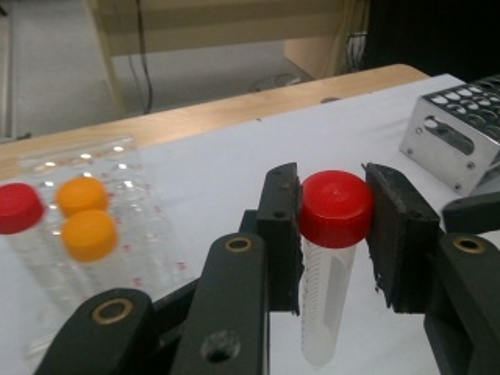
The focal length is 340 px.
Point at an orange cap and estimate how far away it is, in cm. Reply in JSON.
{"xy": [88, 228], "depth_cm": 14.0}
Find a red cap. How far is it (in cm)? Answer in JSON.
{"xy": [336, 200], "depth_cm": 9.9}
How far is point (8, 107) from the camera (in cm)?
158.5
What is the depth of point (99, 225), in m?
0.14
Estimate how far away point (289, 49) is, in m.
2.29
